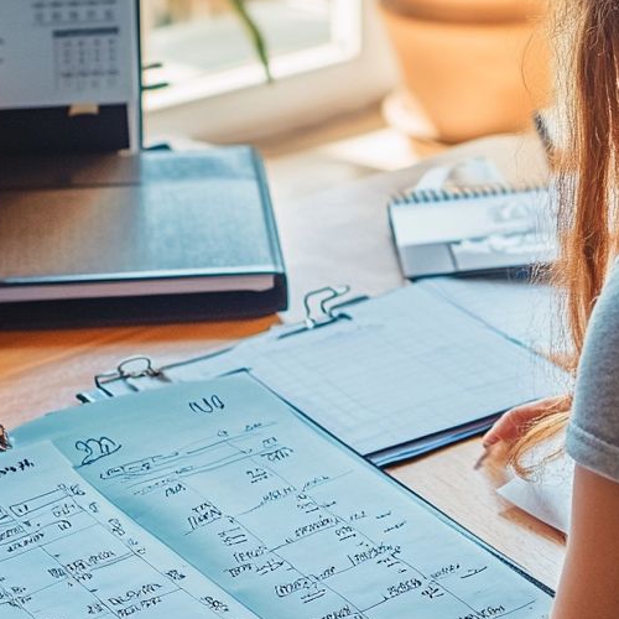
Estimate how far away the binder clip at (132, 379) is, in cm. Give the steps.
Edges: (93, 387), (162, 367)
True size: about 4.7 cm
Apparent size = sqrt((162 - 93)^2 + (387 - 367)^2) = 72 px
Focal length: about 1790 px
Depth = focal length * true size / apparent size = 1790 * 4.7 / 72 = 116.8 cm
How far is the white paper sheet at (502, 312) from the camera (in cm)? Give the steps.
Edges: (431, 279), (564, 353)
True size: about 10.9 cm
Apparent size = sqrt((564 - 431)^2 + (353 - 279)^2) = 152 px
Depth = focal length * true size / apparent size = 1790 * 10.9 / 152 = 128.4 cm
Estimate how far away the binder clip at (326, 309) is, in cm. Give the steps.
Edges: (272, 331), (367, 296)
True size: about 7.1 cm
Apparent size = sqrt((367 - 272)^2 + (331 - 296)^2) = 101 px
Depth = focal length * true size / apparent size = 1790 * 7.1 / 101 = 125.8 cm
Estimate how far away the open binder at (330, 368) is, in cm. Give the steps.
Edges: (82, 396), (557, 307)
True size: about 31.7 cm
Apparent size = sqrt((557 - 82)^2 + (396 - 307)^2) = 483 px
Depth = focal length * true size / apparent size = 1790 * 31.7 / 483 = 117.5 cm
